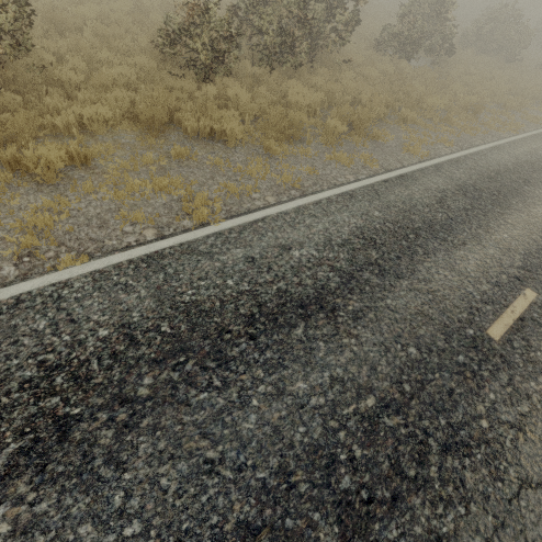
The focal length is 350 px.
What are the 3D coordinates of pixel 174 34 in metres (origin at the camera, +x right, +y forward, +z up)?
(-2.41, 8.49, 5.93)

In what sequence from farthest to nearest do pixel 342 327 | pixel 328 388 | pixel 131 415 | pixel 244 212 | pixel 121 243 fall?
pixel 244 212 > pixel 121 243 > pixel 342 327 > pixel 328 388 > pixel 131 415

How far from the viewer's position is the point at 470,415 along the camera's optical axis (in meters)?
4.05

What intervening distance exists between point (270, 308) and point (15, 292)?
9.39ft

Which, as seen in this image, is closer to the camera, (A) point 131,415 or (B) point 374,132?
(A) point 131,415

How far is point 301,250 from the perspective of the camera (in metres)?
5.39

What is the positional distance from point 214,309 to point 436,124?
449 inches

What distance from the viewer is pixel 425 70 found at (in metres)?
15.8

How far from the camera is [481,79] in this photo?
17.2 metres

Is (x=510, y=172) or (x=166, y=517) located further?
(x=510, y=172)

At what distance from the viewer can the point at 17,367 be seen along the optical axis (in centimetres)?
331

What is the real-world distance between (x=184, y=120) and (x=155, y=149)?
1048mm

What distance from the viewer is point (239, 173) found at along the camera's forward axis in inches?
270

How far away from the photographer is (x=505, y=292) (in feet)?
19.0

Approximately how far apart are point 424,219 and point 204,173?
4.36 metres

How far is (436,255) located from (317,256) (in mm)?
2258

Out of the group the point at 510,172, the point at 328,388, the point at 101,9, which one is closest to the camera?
the point at 328,388

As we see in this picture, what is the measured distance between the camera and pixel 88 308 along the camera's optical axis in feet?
12.8

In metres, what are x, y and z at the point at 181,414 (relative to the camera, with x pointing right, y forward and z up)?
(-0.83, 3.33, -1.32)

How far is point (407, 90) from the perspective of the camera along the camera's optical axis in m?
12.8

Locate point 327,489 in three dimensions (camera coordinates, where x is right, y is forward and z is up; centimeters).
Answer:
(49, 319, -191)

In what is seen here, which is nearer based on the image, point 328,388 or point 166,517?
point 166,517

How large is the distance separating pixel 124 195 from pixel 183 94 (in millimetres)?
3717
